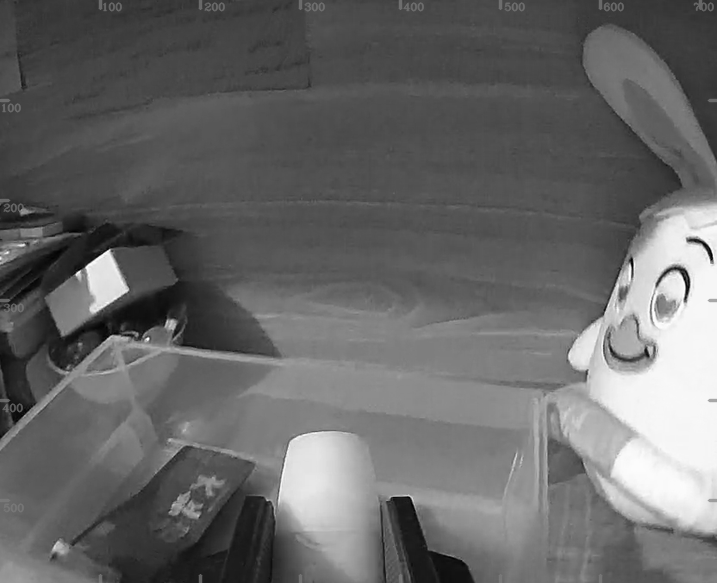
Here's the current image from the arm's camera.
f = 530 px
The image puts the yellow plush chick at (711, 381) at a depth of 8in.
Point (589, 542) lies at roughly 10in from the camera.
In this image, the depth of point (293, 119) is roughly 13in.
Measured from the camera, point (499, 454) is 11in away.
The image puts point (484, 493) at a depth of 11in.
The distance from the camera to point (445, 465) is 11in.
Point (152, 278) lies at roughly 14in from the camera.
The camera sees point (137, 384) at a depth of 12in.
